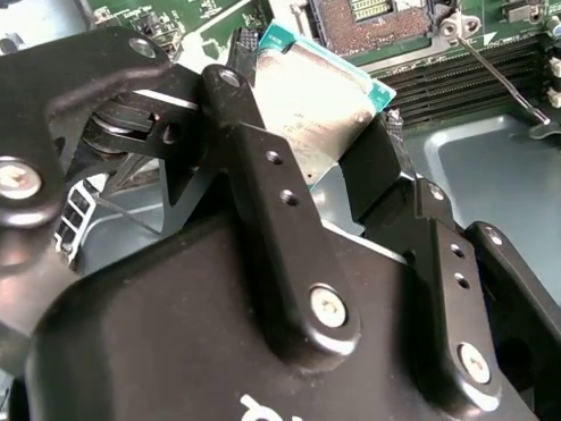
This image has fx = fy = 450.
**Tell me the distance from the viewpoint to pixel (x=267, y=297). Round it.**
Approximately 3 inches.

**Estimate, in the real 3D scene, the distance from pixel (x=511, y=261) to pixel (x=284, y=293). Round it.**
Around 3 inches.

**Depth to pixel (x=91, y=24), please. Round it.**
9 inches.

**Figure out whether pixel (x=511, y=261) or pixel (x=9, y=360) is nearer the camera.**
Pixel (x=9, y=360) is closer.

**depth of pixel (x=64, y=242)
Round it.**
Pixel (x=64, y=242) sits about 11 inches away.

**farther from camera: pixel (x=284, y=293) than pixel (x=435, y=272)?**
no

